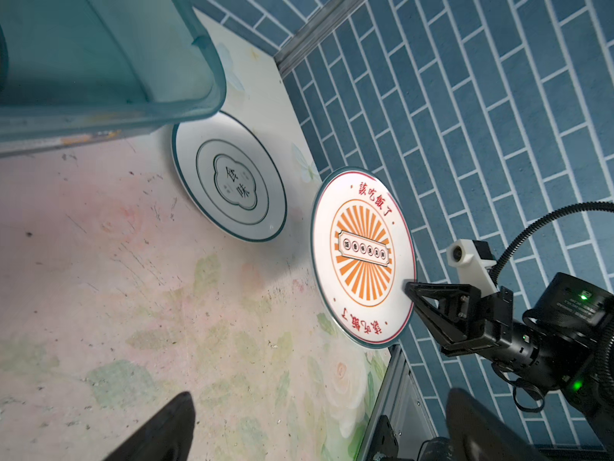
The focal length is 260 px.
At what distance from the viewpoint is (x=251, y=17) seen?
1.773 ft

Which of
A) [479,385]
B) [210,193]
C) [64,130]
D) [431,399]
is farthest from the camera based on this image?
[431,399]

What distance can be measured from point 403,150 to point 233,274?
45.8 centimetres

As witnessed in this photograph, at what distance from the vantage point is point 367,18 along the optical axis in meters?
0.57

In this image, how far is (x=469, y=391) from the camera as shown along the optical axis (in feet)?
1.93

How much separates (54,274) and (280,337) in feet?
0.76

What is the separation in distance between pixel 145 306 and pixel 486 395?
0.73m

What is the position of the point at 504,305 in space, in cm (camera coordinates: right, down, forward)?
(21.9, 7.9, 26.9)

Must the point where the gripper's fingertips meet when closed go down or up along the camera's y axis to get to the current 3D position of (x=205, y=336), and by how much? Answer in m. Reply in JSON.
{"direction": "down", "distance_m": 0.045}

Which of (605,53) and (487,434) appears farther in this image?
(605,53)

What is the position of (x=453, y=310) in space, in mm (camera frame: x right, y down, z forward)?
(175, 91, 294)

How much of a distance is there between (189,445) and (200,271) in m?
0.21

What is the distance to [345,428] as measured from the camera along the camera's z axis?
1.258 ft

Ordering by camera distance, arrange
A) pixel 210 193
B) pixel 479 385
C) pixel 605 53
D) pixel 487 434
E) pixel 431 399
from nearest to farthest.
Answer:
pixel 487 434 < pixel 210 193 < pixel 605 53 < pixel 479 385 < pixel 431 399

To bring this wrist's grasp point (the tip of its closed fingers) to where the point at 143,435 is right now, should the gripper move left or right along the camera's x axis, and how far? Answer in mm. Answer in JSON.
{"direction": "left", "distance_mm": 48}

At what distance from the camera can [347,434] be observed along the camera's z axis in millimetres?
383

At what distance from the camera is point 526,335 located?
273mm

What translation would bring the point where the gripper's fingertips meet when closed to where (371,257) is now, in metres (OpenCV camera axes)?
(0.063, -0.029, 0.175)

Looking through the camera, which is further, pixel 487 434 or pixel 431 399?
pixel 431 399

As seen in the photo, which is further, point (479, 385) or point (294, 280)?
point (479, 385)

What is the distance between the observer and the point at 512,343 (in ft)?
0.86

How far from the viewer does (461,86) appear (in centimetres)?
50.3

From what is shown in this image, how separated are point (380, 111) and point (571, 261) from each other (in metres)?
0.47

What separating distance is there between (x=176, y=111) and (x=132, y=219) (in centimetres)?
10.1

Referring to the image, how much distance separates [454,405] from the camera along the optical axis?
0.282 feet

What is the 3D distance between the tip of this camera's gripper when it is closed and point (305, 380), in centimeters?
29.7

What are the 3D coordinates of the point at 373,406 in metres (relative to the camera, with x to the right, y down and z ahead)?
(0.129, 0.316, 0.470)
